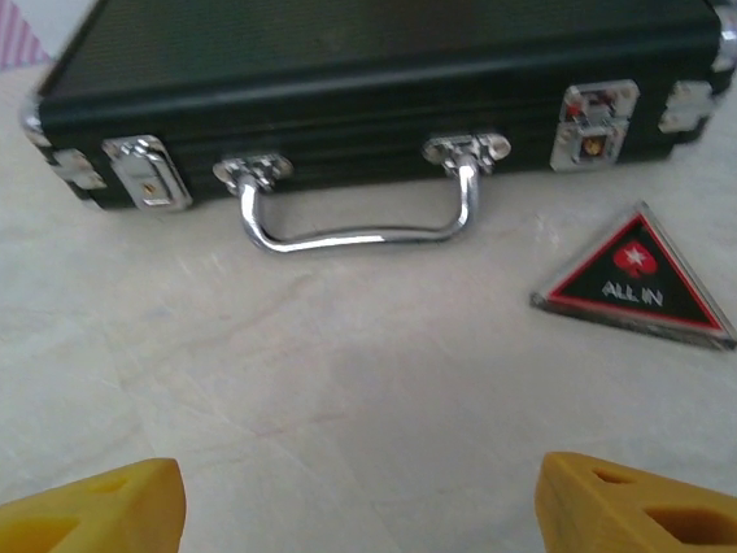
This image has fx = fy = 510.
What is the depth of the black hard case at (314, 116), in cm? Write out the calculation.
Actual span ~ 29.3 cm
Endpoints: (20, 116), (711, 116)
Apparent span = 711 - 20 = 691 px
Distance from the camera = focal length * actual span / apparent span = 510 * 29.3 / 691 = 21.6 cm
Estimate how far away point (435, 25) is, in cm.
20.7
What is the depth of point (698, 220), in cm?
21.3
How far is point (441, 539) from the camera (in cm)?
15.9
